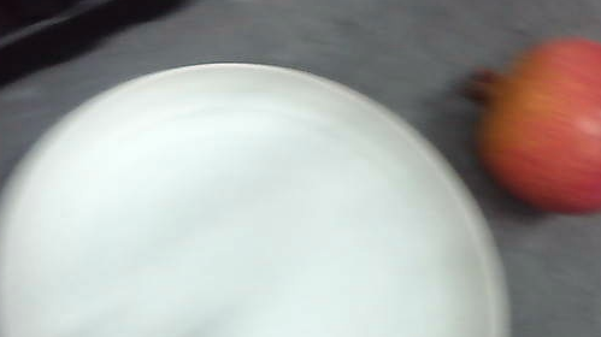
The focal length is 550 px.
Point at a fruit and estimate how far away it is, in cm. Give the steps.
Location: (573, 123)
Endpoints: (561, 40), (583, 212)
Span in the image = √((583 − 561)² + (212 − 40)²) = 173 px
Actual span ≈ 7.9 cm
Distance from the camera = focal length × actual span / span in the image = 550 × 7.9 / 173 = 25.1 cm
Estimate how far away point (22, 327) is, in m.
0.207
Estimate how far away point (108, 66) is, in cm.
27.2
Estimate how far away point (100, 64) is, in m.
0.272
